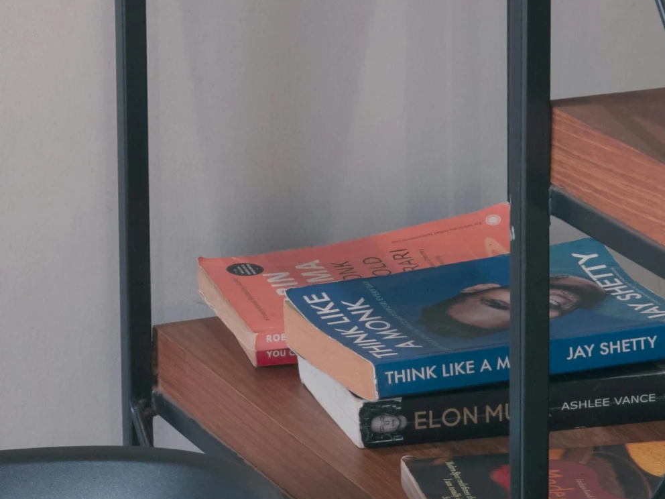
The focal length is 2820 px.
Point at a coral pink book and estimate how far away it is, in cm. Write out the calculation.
Position in the image: (331, 263)
Opposite edges: (212, 308), (507, 222)
Span in pixels = √((507 - 212)² + (308 - 222)²) = 307 px
True span ≈ 18.0 cm
Distance = focal length × true span / span in pixels = 2820 × 18.0 / 307 = 165.3 cm
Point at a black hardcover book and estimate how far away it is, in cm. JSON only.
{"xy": [491, 406], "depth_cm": 150.9}
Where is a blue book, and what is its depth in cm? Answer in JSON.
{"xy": [476, 321], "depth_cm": 154.5}
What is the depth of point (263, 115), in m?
1.705
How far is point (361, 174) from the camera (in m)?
1.739
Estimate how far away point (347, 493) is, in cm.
146.9
